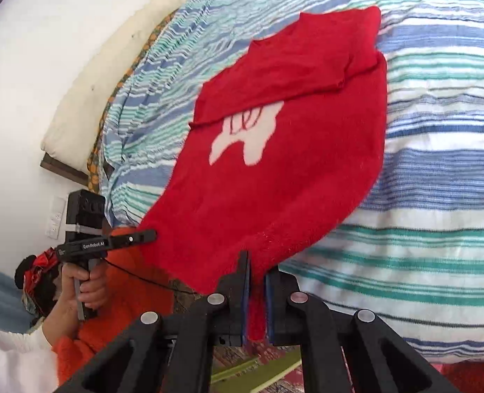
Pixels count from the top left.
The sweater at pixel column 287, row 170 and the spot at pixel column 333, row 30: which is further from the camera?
The spot at pixel column 333, row 30.
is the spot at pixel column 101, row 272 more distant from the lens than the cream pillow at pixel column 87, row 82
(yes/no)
No.
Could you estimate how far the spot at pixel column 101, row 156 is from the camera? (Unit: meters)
About 0.877 meters.
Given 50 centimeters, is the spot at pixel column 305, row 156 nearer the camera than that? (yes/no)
Yes.
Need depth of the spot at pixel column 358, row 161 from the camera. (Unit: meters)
0.162 meters or so.
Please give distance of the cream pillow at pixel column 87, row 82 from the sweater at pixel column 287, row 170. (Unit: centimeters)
roughly 133.2 centimeters
